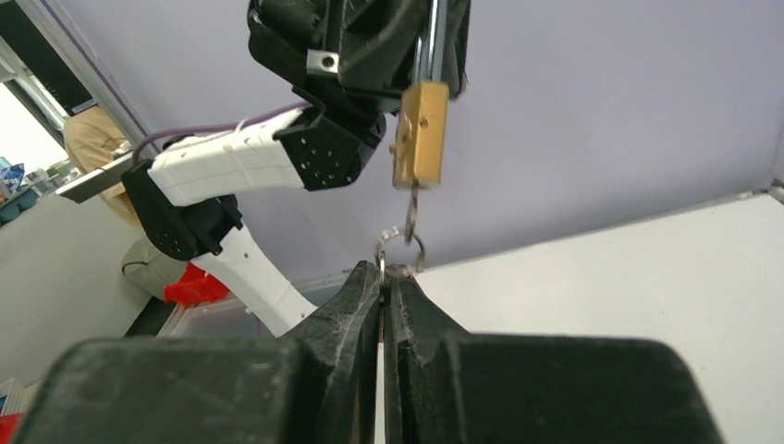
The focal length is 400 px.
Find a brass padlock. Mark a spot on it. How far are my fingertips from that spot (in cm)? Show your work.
Where the fingertips would meet: pixel (382, 269), depth ≈ 14.9 cm
Brass padlock: pixel (417, 148), depth ≈ 10.4 cm
Forward = object depth − fingertip depth = 10.4 − 14.9 = -4.5 cm
Right of the fingertips ≈ 1.0 cm
Down from the fingertips ≈ -3.7 cm
Distance = √(forward² + right² + down²) = √((-4.5)² + 1.0² + (-3.7)²) = 5.9 cm
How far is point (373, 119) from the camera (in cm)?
31.1
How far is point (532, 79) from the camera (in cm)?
62.2
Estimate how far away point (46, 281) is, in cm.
204.8
